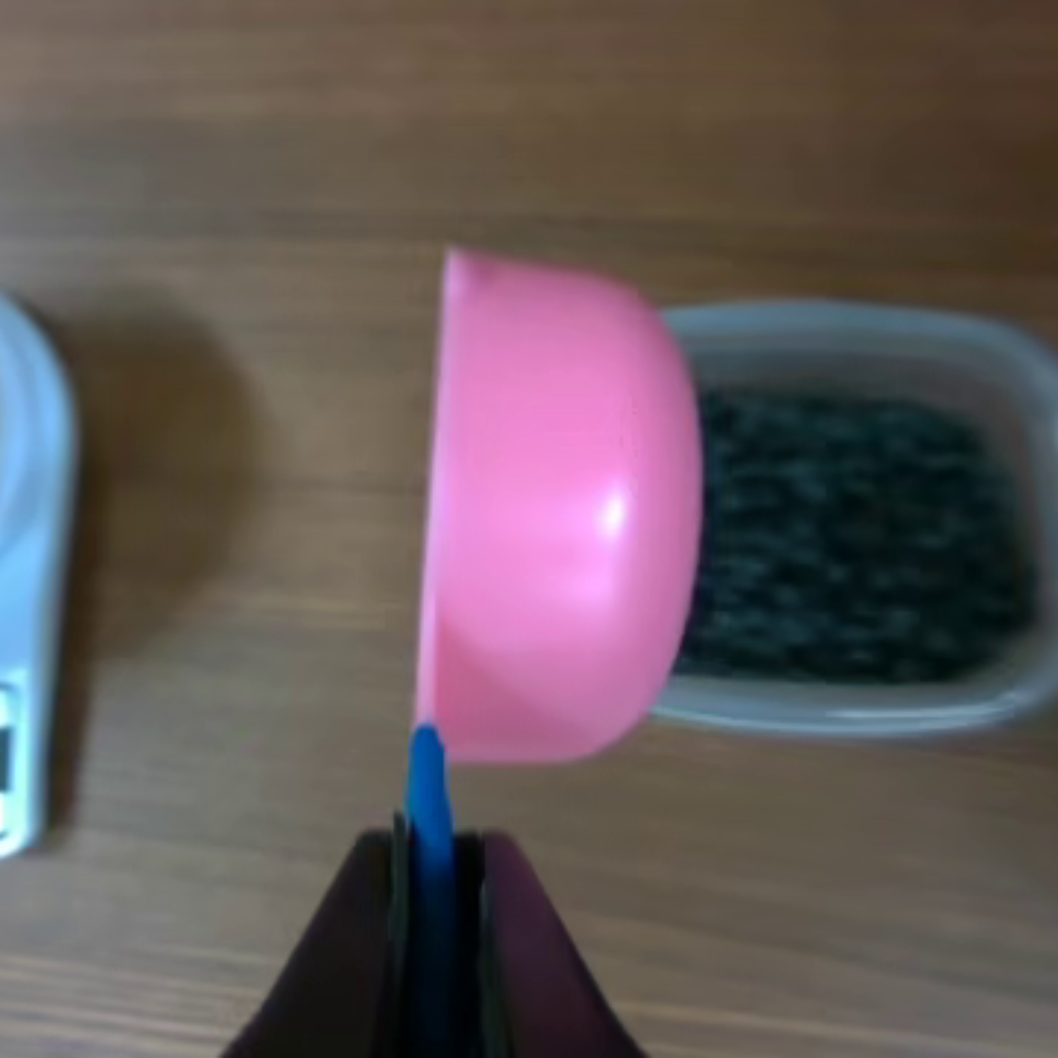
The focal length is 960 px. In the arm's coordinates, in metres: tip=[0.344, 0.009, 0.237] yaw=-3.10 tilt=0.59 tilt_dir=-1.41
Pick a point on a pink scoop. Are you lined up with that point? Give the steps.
Pink scoop: pixel (562, 456)
Spot straight below the gripper: (500, 735)
Error right in the picture ≈ 0.013 m
Error up in the picture ≈ 0.045 m
Picture right, in the arm's axes = (cos(yaw), sin(yaw)) = (cos(-3.10), sin(-3.10)) = (-0.999, -0.042)
Picture up, in the arm's axes = (-sin(yaw), cos(yaw)) = (0.042, -0.999)
Move = error right · picture right + error up · picture up = 0.013 · (-0.999, -0.042) + 0.045 · (0.042, -0.999) = (-0.011, -0.046) m
Target = tip + move = (0.344, 0.009) + (-0.011, -0.046) = (0.333, -0.037) m
Distance to move = √((-0.011)² + (-0.046)²) = 0.047 m
Lined up (within 0.02 m)? 0.047 ≥ 0.02, so no
